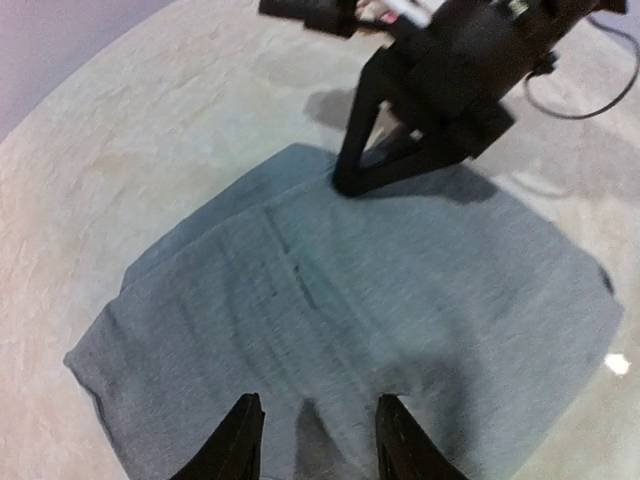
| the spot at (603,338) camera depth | 13.3 centimeters |
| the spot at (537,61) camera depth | 12.3 centimeters |
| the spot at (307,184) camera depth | 20.7 centimeters |
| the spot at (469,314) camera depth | 15.0 centimeters |
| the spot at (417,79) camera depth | 12.9 centimeters |
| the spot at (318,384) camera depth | 14.8 centimeters |
